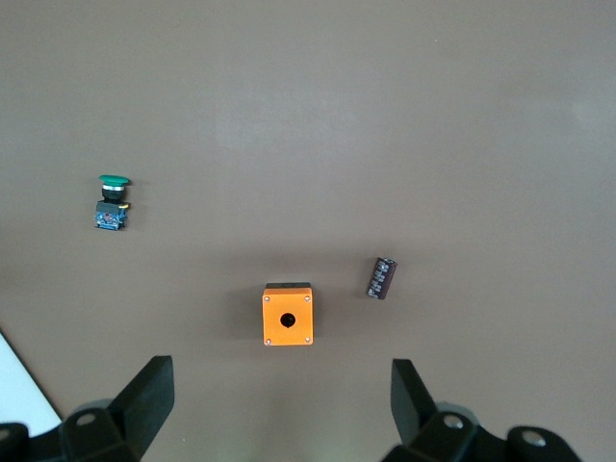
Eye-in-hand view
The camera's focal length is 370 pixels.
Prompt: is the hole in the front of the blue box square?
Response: the box with the hole is actually orange, and its hole is round.

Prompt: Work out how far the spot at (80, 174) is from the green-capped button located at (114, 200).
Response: 7.2 cm

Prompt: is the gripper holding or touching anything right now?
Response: no, its fingers are open and not holding anything.

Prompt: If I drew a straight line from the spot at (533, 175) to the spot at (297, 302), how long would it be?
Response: 42.0 cm

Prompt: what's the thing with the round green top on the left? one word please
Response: button

